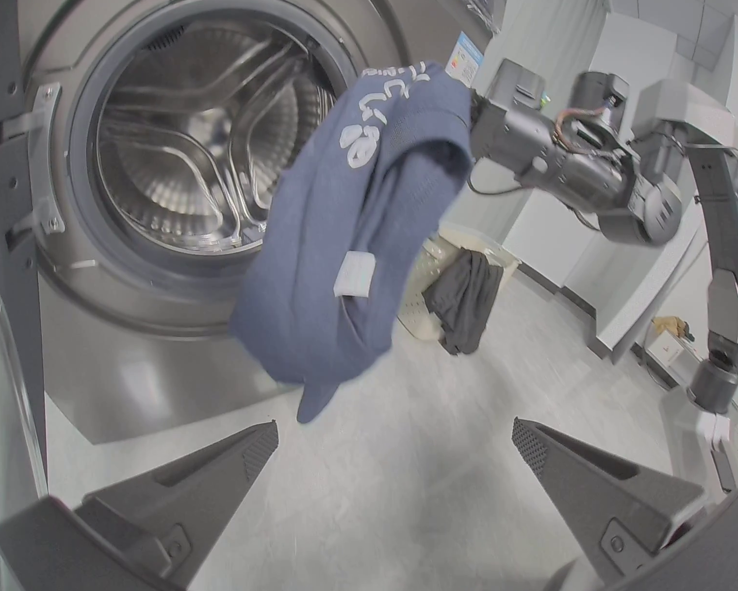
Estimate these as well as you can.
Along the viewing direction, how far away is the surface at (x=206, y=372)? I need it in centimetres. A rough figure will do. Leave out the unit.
35
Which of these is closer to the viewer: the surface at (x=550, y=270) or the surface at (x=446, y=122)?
surface at (x=446, y=122)
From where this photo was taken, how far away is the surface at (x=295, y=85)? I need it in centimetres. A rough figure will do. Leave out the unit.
42
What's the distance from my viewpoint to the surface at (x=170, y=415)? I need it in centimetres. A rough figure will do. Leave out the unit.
34
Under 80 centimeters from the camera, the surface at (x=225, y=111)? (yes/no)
yes
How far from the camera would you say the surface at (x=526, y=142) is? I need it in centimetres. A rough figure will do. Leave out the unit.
14
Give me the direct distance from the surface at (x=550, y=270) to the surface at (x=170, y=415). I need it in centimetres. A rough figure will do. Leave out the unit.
262
